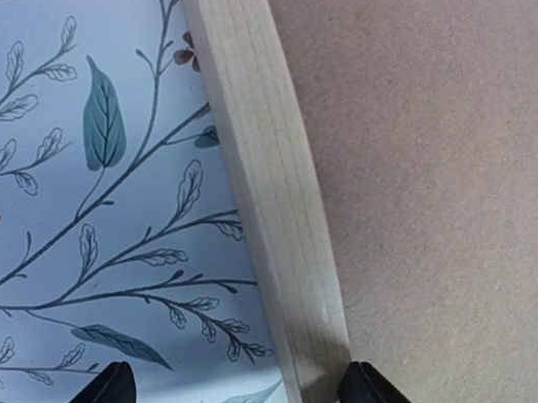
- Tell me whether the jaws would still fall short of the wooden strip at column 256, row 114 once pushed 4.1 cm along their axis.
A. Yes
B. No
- B.
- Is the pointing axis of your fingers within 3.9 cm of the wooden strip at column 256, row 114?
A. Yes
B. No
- B.
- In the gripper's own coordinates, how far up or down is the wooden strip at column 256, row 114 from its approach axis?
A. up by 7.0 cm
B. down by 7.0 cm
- A.
